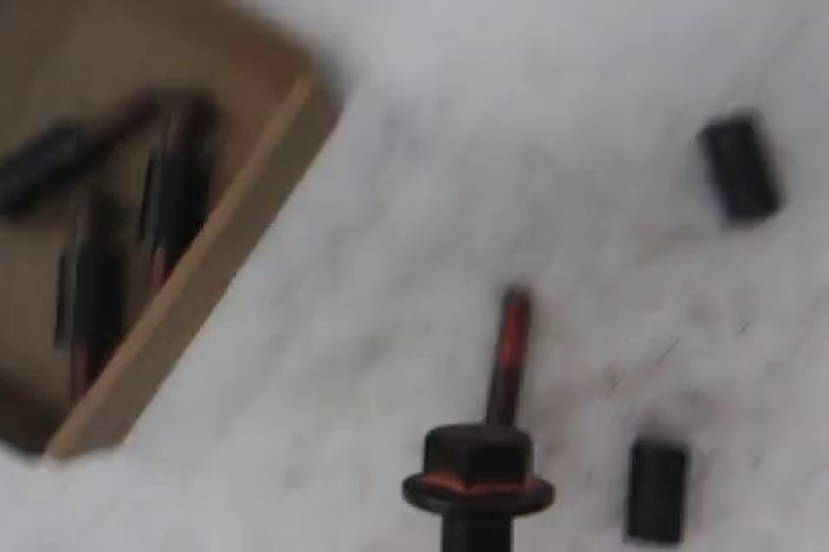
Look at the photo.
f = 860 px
Looking at the sleeve located at x=654, y=492, how wide is it? Use cm.
1.8
Okay, the sleeve located at x=654, y=492 versus the bolt located at x=480, y=473: which one's closer to the camera?
bolt
Report the longest visible dimension of the sleeve located at x=654, y=492. Use cm.
3.2
